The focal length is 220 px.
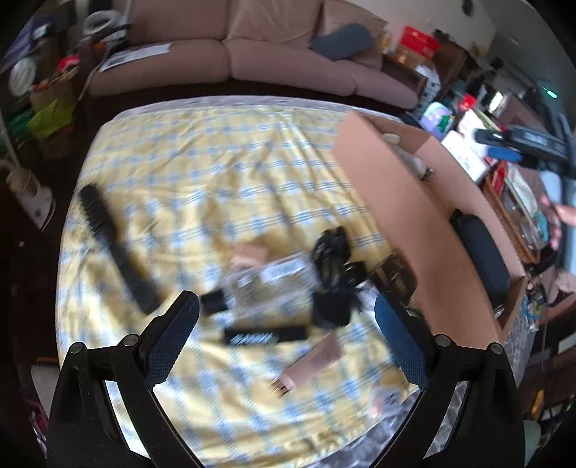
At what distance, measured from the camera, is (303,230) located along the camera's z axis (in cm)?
24.5

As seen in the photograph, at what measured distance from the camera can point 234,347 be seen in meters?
0.164

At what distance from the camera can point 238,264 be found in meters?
0.203

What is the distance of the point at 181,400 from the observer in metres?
0.125

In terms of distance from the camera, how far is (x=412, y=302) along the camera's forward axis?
0.750ft

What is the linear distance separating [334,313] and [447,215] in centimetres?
34.3

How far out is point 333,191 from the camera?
11.59 inches

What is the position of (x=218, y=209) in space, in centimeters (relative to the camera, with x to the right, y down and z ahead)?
(-7.3, -2.4, 23.2)

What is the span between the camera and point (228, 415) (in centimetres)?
12.8

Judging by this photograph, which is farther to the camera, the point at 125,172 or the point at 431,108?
the point at 431,108

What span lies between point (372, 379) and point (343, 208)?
0.207 metres

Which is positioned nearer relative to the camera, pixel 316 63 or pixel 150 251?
pixel 150 251

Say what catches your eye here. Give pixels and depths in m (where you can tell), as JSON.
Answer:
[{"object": "pink tube", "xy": [313, 364], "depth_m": 0.167}, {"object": "clear packet", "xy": [270, 284]}, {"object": "dark pouch", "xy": [482, 252]}, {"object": "black bar", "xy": [265, 335], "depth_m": 0.165}, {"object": "cardboard box", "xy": [389, 202], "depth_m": 0.254}, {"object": "yellow checked cloth", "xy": [216, 173], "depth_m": 0.261}]

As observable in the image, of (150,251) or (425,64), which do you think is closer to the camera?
(150,251)

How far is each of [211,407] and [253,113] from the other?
41.9 cm

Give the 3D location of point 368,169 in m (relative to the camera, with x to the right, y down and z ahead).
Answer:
(0.111, -0.085, 0.277)

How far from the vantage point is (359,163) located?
292 millimetres

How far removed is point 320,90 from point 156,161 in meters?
0.909
